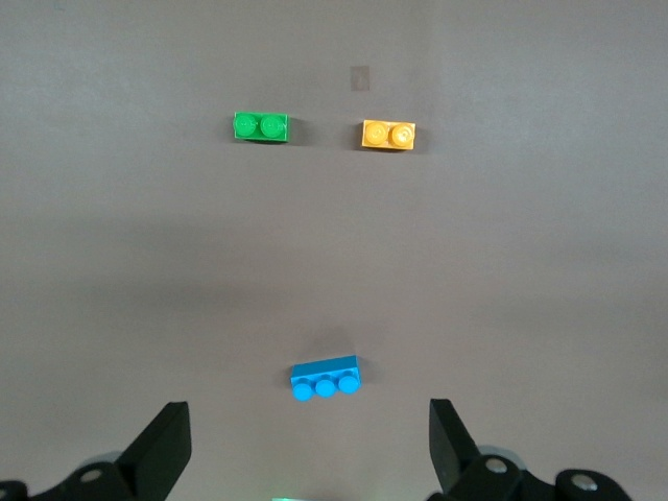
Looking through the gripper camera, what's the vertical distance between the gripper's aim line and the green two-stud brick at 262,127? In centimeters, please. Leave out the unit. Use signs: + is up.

18.3

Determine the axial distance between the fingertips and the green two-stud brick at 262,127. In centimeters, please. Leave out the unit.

32.3

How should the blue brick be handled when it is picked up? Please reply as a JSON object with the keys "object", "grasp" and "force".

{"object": "blue brick", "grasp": "align the jaws with two opposite sides of the brick", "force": "gentle but firm"}

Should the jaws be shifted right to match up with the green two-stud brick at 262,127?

No

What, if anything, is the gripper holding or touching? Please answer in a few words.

Nothing visible

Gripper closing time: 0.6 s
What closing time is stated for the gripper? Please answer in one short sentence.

The stated gripper closing time is 0.6 s.

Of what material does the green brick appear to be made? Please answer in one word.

Plastic

